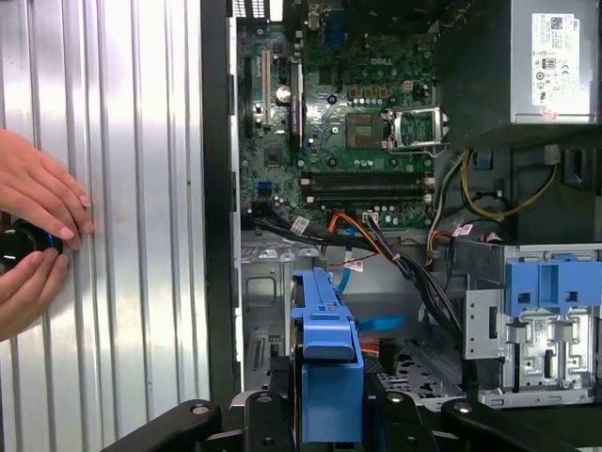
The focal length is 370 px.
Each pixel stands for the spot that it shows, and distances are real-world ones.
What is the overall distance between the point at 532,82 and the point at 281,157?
259 millimetres

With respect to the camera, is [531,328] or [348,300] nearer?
[531,328]

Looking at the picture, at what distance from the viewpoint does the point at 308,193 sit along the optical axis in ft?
1.44

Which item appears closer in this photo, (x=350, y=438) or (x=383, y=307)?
(x=350, y=438)

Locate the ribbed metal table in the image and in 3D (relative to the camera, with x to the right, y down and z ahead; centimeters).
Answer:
(133,188), at (-20.3, -5.1, 45.6)

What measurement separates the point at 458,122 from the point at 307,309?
33.8 centimetres

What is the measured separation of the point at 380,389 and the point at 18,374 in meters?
0.52

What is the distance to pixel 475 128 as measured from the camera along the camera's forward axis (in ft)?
1.23

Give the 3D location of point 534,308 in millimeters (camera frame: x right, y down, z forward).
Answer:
(204, 68, 319)

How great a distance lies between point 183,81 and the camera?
45.5cm

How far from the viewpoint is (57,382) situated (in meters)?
0.46

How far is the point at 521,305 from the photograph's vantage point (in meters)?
0.31

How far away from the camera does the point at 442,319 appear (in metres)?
0.36

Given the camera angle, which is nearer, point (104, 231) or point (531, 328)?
point (531, 328)

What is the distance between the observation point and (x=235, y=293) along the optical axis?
0.30m

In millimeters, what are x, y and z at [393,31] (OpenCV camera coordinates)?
(104, -218, 407)

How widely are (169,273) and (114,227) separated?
88 mm

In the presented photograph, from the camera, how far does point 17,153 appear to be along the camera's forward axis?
40.4cm
